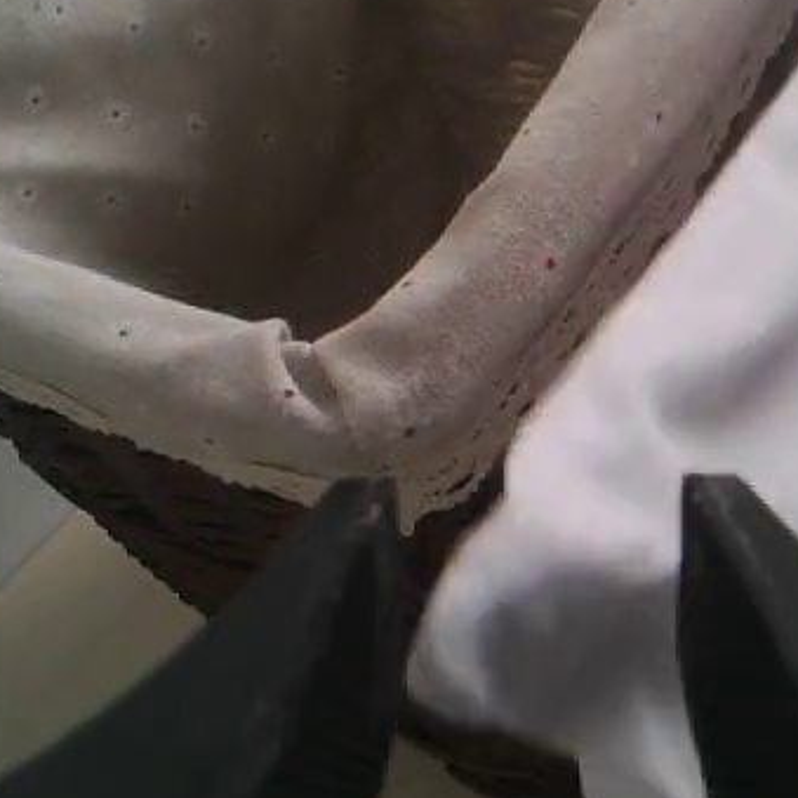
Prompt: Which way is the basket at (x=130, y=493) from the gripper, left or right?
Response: left

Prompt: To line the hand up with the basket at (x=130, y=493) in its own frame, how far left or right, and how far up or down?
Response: left: 0.128 meters, down: 0.132 meters

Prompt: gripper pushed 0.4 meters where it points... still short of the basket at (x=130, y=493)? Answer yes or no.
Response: no

